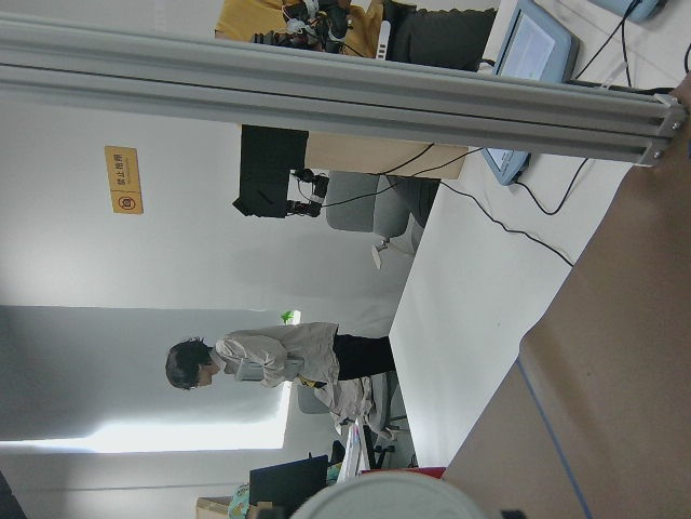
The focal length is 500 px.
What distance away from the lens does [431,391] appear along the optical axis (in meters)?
1.392

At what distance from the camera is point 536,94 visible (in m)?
0.453

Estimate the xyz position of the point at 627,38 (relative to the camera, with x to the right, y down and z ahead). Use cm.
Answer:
(40.3, -31.5, 71.4)

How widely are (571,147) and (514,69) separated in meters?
0.547

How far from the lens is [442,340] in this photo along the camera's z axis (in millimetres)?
1339

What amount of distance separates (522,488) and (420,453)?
0.732 meters

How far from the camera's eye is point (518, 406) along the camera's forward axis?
77.5cm

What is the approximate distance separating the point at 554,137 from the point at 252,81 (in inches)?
11.38

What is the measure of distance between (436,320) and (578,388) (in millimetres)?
739

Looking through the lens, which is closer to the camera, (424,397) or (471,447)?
(471,447)

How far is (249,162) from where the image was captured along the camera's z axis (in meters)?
1.182

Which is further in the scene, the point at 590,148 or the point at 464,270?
the point at 464,270

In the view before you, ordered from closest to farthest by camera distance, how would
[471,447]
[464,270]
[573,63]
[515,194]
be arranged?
[573,63] < [471,447] < [515,194] < [464,270]

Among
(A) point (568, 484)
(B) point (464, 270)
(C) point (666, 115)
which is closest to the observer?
(C) point (666, 115)

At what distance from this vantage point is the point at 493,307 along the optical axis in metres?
1.072

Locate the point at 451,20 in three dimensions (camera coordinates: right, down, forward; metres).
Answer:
(0.276, -0.626, 1.314)

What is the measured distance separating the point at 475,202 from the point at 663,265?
675 mm

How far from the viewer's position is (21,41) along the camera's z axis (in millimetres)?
375

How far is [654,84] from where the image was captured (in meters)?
0.664

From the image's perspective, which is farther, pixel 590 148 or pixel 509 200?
pixel 509 200

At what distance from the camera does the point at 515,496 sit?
0.773 m

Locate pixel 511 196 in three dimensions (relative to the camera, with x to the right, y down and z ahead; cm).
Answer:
(33.5, -12.6, 101.9)

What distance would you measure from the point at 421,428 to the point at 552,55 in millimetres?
1045
